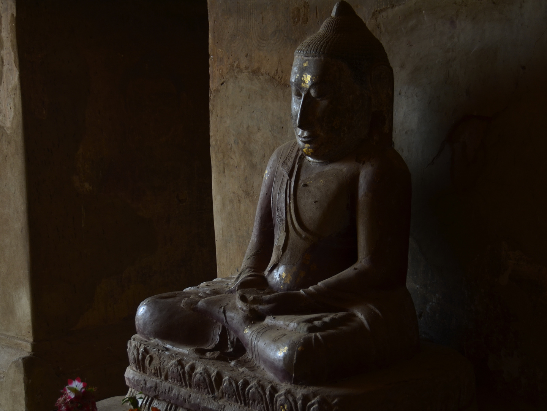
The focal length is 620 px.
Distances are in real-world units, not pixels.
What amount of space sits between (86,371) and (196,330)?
93.4 inches

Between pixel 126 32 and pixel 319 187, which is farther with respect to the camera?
pixel 126 32

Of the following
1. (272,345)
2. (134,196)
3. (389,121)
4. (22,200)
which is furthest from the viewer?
(134,196)

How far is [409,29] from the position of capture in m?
2.79

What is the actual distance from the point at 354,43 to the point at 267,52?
39.2 inches

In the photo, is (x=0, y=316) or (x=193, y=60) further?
(x=193, y=60)

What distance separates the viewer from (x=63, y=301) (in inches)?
173

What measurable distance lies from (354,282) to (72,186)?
279 cm

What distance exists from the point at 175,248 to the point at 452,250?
291 cm

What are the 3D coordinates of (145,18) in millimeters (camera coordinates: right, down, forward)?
(-997, -1459, 4856)

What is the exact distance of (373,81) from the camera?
2431 millimetres

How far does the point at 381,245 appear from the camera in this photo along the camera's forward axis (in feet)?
7.62

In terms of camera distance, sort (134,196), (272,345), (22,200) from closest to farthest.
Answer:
(272,345)
(22,200)
(134,196)

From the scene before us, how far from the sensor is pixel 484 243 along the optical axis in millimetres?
2549

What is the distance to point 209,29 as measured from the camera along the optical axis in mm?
3635

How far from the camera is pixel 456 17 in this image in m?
2.60

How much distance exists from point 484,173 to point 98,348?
3183mm

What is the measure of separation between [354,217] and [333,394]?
769mm

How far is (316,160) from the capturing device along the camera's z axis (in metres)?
2.57

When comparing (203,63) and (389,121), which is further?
(203,63)

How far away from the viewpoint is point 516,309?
96.7 inches

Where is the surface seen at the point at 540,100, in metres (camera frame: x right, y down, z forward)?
(1.00, -0.39, 2.34)

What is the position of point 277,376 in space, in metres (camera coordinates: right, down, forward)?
(0.01, 0.56, 2.04)
